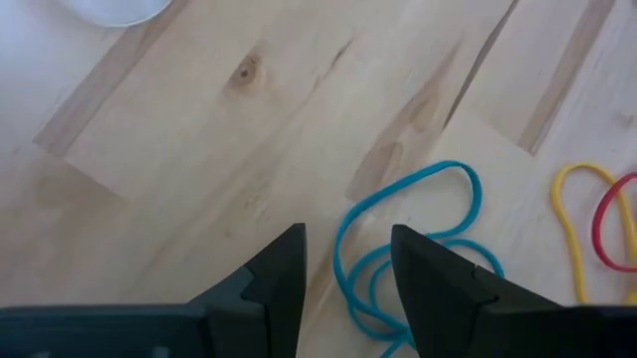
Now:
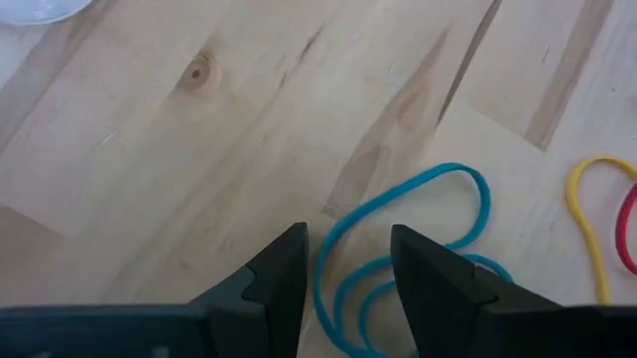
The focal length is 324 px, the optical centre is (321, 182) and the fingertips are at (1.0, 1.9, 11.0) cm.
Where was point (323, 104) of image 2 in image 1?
[350, 104]
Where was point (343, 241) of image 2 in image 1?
[360, 222]
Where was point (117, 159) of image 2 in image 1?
[176, 142]
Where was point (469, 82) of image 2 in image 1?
[474, 91]
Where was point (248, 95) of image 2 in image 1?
[287, 94]
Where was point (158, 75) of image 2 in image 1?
[213, 72]
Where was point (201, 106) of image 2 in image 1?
[247, 102]
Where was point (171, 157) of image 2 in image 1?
[220, 143]
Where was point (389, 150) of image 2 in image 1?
[402, 146]
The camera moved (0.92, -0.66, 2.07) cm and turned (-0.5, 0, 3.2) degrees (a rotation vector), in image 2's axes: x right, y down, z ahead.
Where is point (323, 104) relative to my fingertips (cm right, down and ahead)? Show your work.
Same point in image 1: (350, 104)
Lens distortion: small
Without the rotation = (350, 104) rotated by (0.5, 0, -3.2) degrees = (346, 100)
Disparity in x = 346 - 323 = 23 px
Pixels from centre = 346 - 321 = 25 px
Depth = (focal length * move right - pixels from centre * move ahead) / disparity = (324 * 0.92 - 25 * 2.07) / 23 = (298.08 - 51.75) / 23 = 246.33 / 23 = 10.7 cm
Right of the camera = (x - centre x) * depth / focal length = (323 - 321) * 10.7 / 324 = 0.1 cm
Down from the camera = (y - centre y) * depth / focal length = (104 - 182) * 10.7 / 324 = -2.6 cm
Offset = (right, down, depth) - fingertips = (0.1, -2.6, 10.7) - (1.0, 1.9, 11.0) = (-0.9, -4.5, -0.3) cm
Between the fingers? no
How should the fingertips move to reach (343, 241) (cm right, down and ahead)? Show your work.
Same point in image 1: (360, 222)
Lens distortion: small
Without the rotation = (360, 222) rotated by (0.5, 0, -3.2) degrees = (362, 217)
Disparity in y = 217 - 241 = -24 px
Pixels from centre = 217 - 182 = 35 px
Depth = (focal length * move down - pixels from centre * move ahead) / disparity = (324 * (-0.66) - 35 * 2.07) / (-24) = (-213.84 - 72.45) / (-24) = -286.29 / (-24) = 11.9 cm
Right of the camera = (x - centre x) * depth / focal length = (343 - 321) * 11.9 / 324 = 0.8 cm
Down from the camera = (y - centre y) * depth / focal length = (241 - 182) * 11.9 / 324 = 2.2 cm
Offset = (right, down, depth) - fingertips = (0.8, 2.2, 11.9) - (1.0, 1.9, 11.0) = (-0.2, 0.3, 0.9) cm
Between the fingers? maybe
